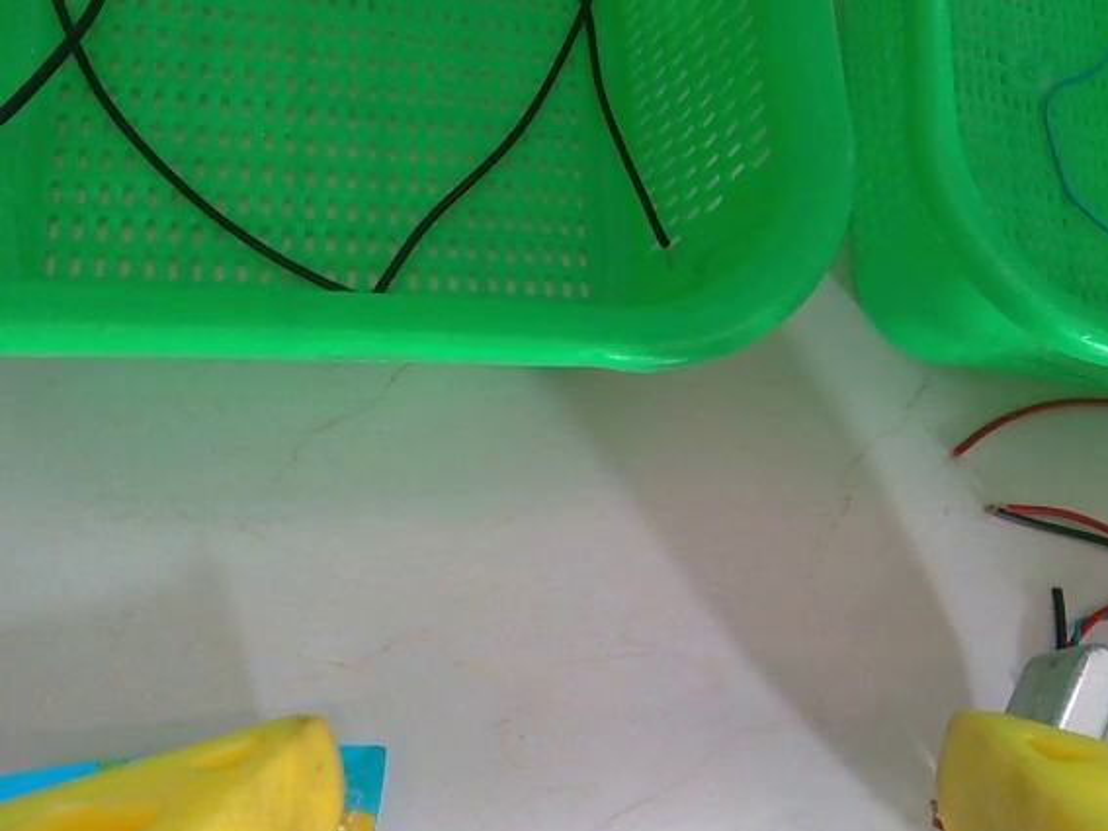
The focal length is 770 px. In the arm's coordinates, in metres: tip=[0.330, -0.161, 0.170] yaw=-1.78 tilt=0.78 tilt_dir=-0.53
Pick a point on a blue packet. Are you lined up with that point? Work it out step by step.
Blue packet: at (362, 822)
Spot straight below the gripper: (491, 717)
Error right in the image ≈ -0.035 m
Error up in the image ≈ -0.026 m
Image right, in the arm's axes = (cos(yaw), sin(yaw)) = (cos(-1.78), sin(-1.78)) = (-0.208, -0.978)
Image up, in the arm's axes = (-sin(yaw), cos(yaw)) = (0.978, -0.208)
Move = error right · image right + error up · image up = -0.035 · (-0.208, -0.978) + (-0.026) · (0.978, -0.208) = (-0.018, 0.040) m
Goal = tip + move = (0.330, -0.161) + (-0.018, 0.040) = (0.312, -0.121) m
Distance to move = √((-0.018)² + 0.040²) = 0.044 m
Lined up (within 0.02 m)? 0.044 ≥ 0.02, so no
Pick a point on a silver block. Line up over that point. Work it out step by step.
Silver block: at (1095, 695)
Spot straight below the gripper: (491, 717)
Error right in the image ≈ 0.120 m
Error up in the image ≈ 0.004 m
Image right, in the arm's axes = (cos(yaw), sin(yaw)) = (cos(-1.78), sin(-1.78)) = (-0.208, -0.978)
Image up, in the arm's axes = (-sin(yaw), cos(yaw)) = (0.978, -0.208)
Move = error right · image right + error up · image up = 0.120 · (-0.208, -0.978) + 0.004 · (0.978, -0.208) = (-0.021, -0.118) m
Goal = tip + move = (0.330, -0.161) + (-0.021, -0.118) = (0.309, -0.279) m
Distance to move = √((-0.021)² + (-0.118)²) = 0.120 m
Lined up to begin with (within 0.02 m)? 0.120 ≥ 0.02, so no
